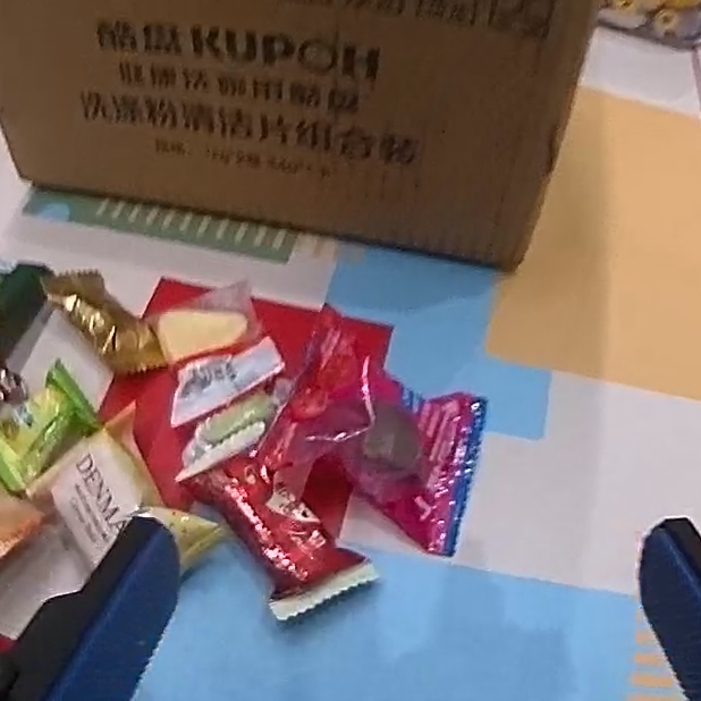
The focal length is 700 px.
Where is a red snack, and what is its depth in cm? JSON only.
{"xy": [307, 569], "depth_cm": 19.2}
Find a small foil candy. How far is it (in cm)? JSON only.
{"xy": [106, 323], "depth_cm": 23.7}
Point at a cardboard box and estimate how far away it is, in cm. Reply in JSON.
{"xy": [314, 11], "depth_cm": 19.0}
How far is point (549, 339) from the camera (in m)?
0.265
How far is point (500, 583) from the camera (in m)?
0.210
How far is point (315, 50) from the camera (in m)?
0.203
